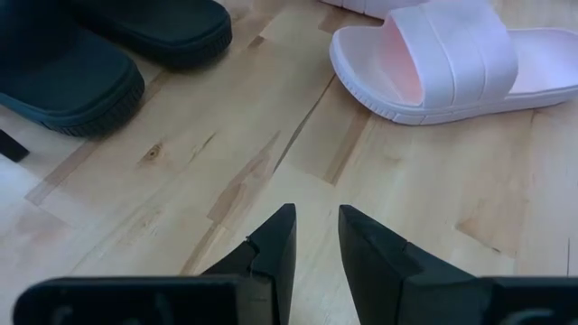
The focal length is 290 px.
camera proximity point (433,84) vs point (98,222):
point (98,222)
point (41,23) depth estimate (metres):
0.236
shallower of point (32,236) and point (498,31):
point (32,236)
